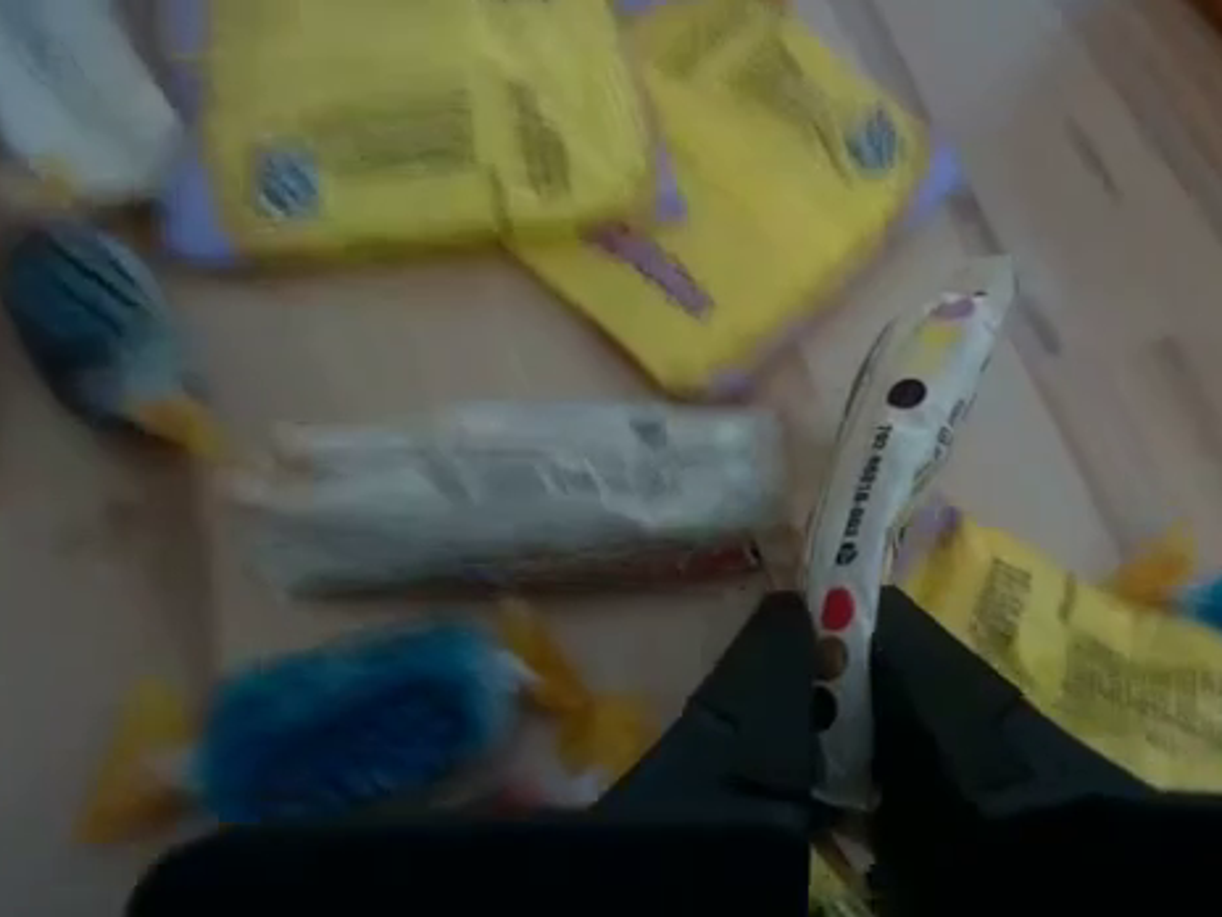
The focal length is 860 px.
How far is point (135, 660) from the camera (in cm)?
10.1
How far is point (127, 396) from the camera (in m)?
0.105
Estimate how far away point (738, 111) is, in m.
0.156
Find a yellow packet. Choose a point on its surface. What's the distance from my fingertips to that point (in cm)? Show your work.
Where the fingertips would meet: at (815, 624), depth ≈ 10.9 cm
Yellow packet: at (417, 119), depth ≈ 13.7 cm
Forward = object depth − fingertip depth = 13.7 − 10.9 = 2.8 cm
Right of the fingertips ≈ -6.1 cm
Down from the fingertips ≈ -7.6 cm
Straight-line distance = √(forward² + right² + down²) = √(2.8² + (-6.1)² + (-7.6)²) = 10.1 cm
